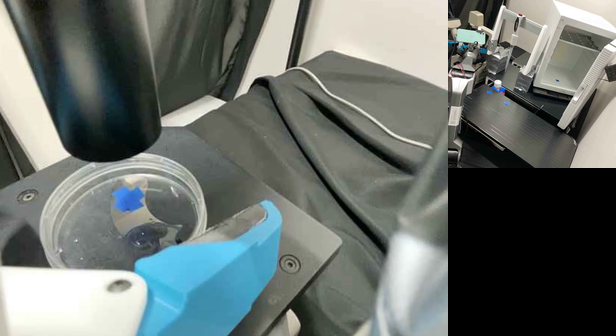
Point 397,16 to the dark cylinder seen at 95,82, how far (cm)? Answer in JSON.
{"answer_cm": 83.5}
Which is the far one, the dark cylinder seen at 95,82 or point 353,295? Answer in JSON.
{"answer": "point 353,295"}
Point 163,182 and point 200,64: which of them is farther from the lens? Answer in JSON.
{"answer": "point 200,64"}
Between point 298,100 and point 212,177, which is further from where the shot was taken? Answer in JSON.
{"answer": "point 298,100"}
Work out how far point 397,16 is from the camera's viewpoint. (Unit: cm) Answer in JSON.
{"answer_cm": 75.3}
